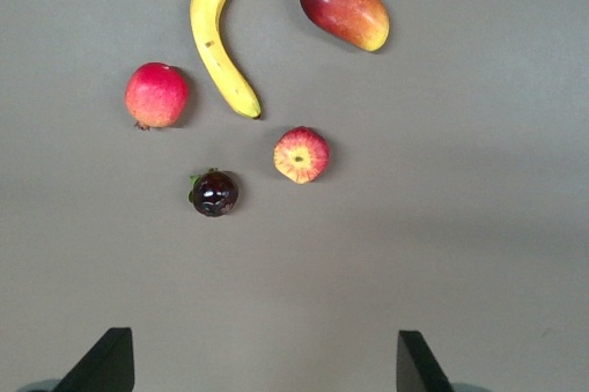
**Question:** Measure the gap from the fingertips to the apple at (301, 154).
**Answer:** Roughly 0.385 m.

